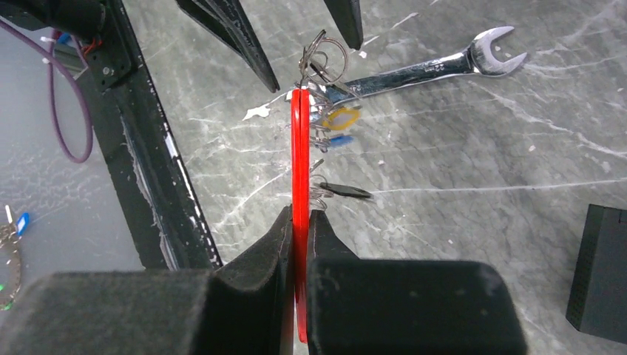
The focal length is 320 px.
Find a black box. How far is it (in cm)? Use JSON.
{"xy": [597, 302], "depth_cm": 24.2}
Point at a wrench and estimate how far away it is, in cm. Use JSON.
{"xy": [475, 61], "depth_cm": 28.2}
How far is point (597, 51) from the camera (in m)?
0.26
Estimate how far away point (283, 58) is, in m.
0.36
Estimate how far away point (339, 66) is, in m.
0.33
